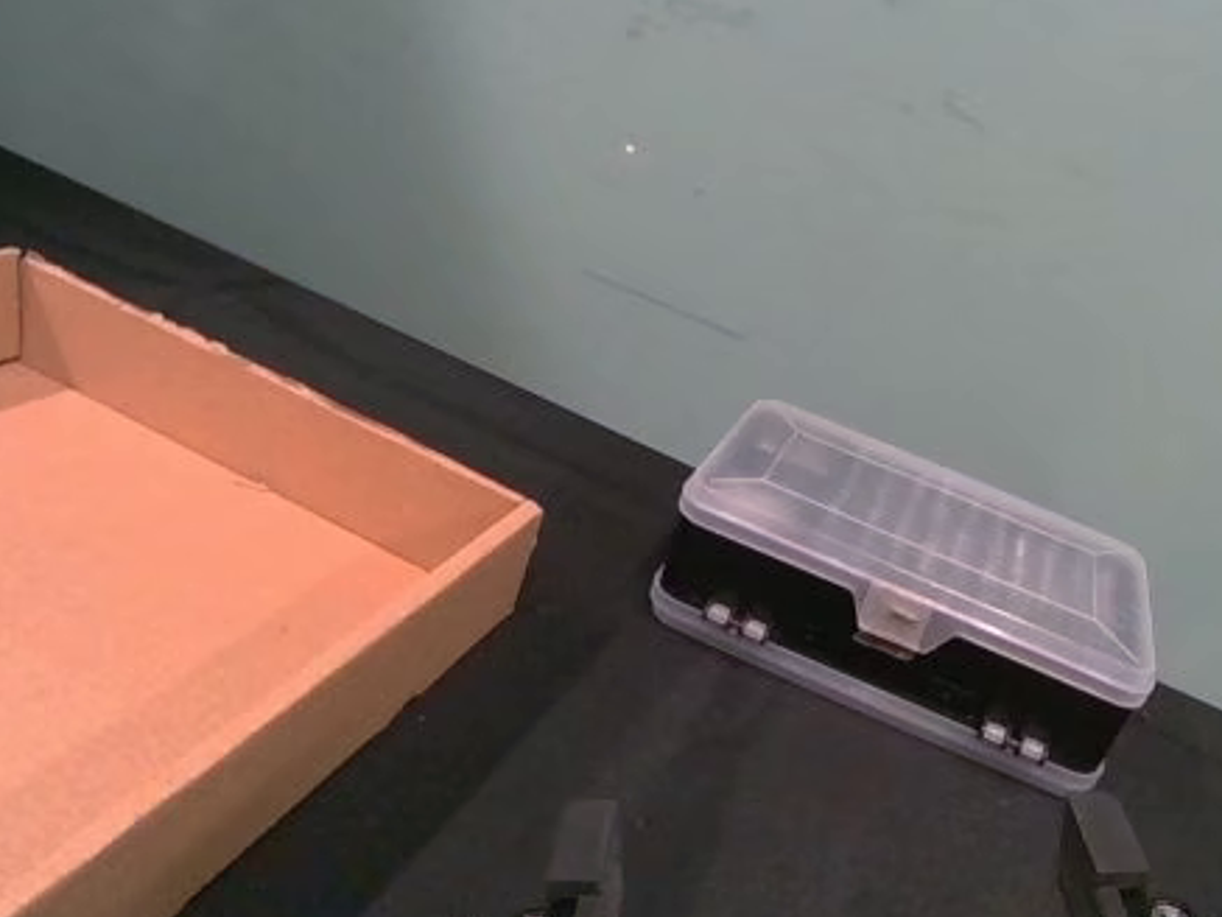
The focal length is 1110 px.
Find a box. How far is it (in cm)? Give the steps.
Position in the image: (918, 596)
Endpoints: (683, 498), (1147, 692)
Apparent size = √((1147 − 683)² + (692 − 498)²) = 503 px
True size ≈ 15.1 cm
Distance from the camera = focal length × true size / apparent size = 1110 × 15.1 / 503 = 33.3 cm
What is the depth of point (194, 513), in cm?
33.1
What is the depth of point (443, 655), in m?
0.300
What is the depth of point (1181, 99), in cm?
58.6
